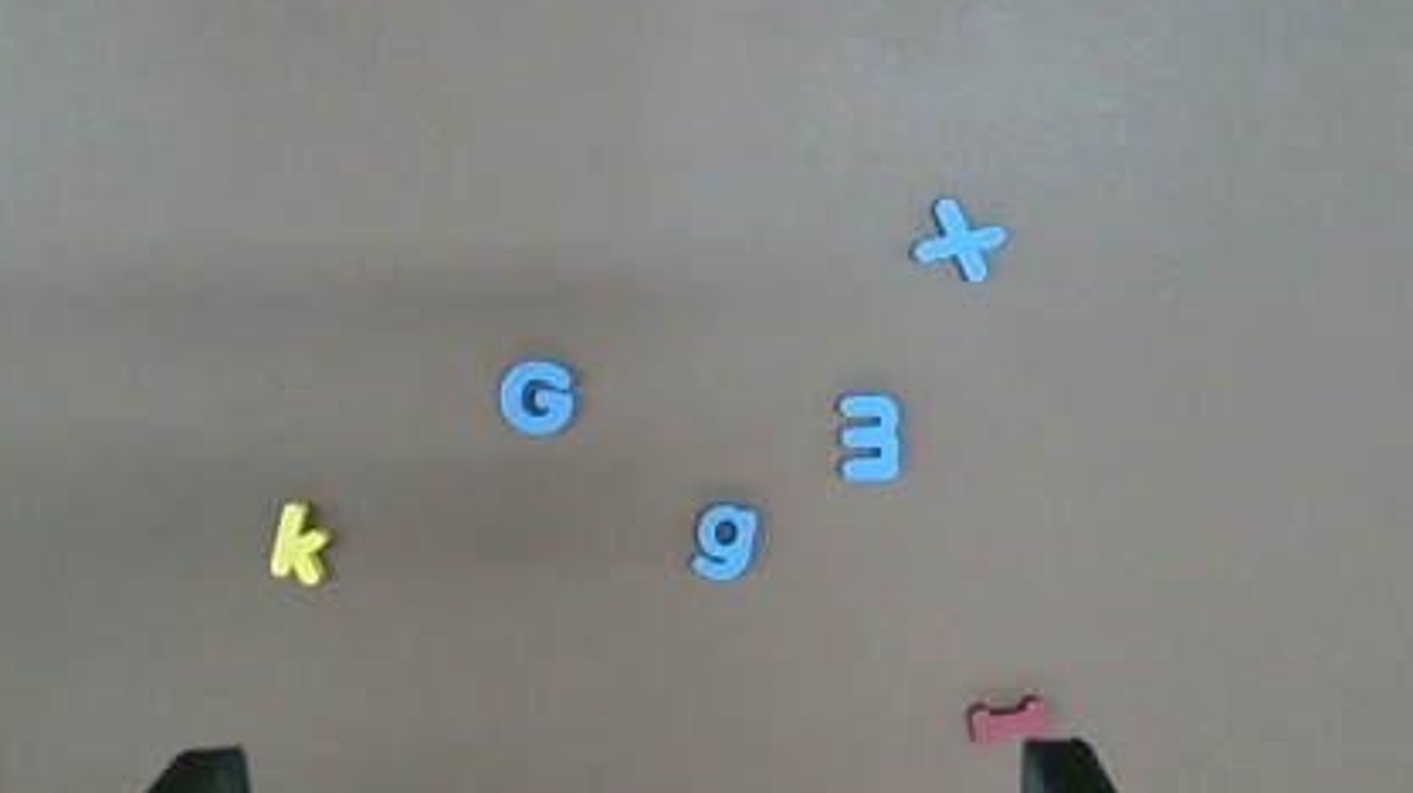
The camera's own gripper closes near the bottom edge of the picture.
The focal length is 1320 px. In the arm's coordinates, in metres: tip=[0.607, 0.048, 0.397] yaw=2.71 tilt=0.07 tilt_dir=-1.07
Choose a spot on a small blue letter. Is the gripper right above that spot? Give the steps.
Small blue letter: at (540, 384)
Where the gripper would land: (744, 357)
Offset right in the image ≈ -0.087 m
Offset up in the image ≈ -0.012 m
Image right, in the arm's axes = (cos(yaw), sin(yaw)) = (cos(2.71), sin(2.71)) = (-0.908, 0.418)
Image up, in the arm's axes = (-sin(yaw), cos(yaw)) = (-0.418, -0.908)
Move = offset right · image right + offset up · image up = -0.087 · (-0.908, 0.418) + (-0.012) · (-0.418, -0.908) = (0.084, -0.025) m
Goal = tip + move = (0.607, 0.048) + (0.084, -0.025) = (0.691, 0.023) m
Distance to move = √(0.084² + (-0.025)²) = 0.088 m
Lined up (within 0.02 m)? 0.088 ≥ 0.02, so no
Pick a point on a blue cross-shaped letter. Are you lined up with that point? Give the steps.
Blue cross-shaped letter: at (964, 245)
Where the gripper would land: (744, 357)
Offset right in the image ≈ 0.093 m
Offset up in the image ≈ 0.047 m
Image right, in the arm's axes = (cos(yaw), sin(yaw)) = (cos(2.71), sin(2.71)) = (-0.908, 0.418)
Image up, in the arm's axes = (-sin(yaw), cos(yaw)) = (-0.418, -0.908)
Move = offset right · image right + offset up · image up = 0.093 · (-0.908, 0.418) + 0.047 · (-0.418, -0.908) = (-0.104, -0.004) m
Goal = tip + move = (0.607, 0.048) + (-0.104, -0.004) = (0.503, 0.044) m
Distance to move = √((-0.104)² + (-0.004)²) = 0.104 m
Lined up (within 0.02 m)? 0.104 ≥ 0.02, so no
